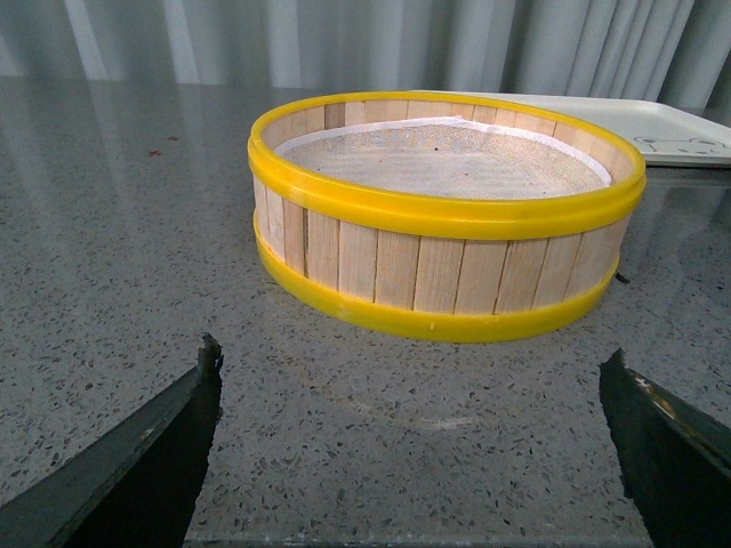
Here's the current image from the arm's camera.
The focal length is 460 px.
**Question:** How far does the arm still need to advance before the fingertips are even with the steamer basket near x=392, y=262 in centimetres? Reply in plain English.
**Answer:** Around 8.9 cm to go.

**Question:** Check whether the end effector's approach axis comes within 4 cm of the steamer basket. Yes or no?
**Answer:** Yes.

